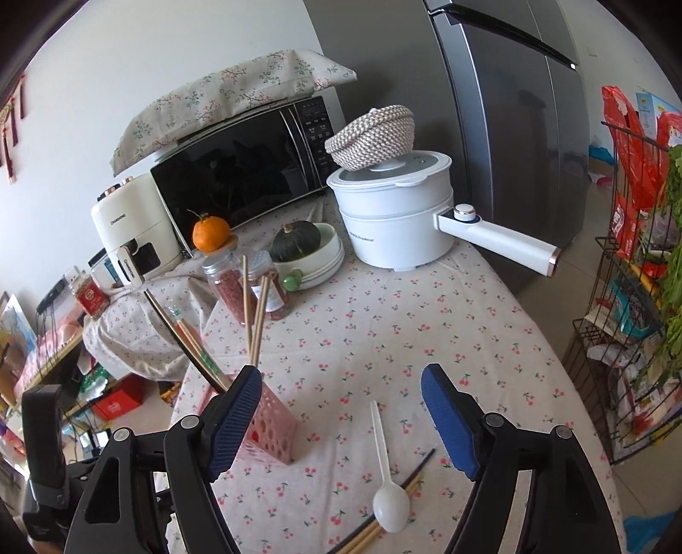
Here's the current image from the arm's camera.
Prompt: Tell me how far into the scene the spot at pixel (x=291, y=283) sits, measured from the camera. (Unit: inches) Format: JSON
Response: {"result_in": 17.2}

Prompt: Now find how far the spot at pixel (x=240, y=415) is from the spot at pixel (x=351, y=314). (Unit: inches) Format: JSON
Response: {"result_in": 13.9}

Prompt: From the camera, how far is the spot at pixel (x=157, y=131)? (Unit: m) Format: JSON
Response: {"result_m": 0.363}

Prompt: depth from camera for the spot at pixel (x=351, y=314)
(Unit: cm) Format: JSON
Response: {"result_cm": 43.4}

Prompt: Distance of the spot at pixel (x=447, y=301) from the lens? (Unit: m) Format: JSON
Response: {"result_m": 0.394}

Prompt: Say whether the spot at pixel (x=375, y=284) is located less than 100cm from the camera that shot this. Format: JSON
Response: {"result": true}

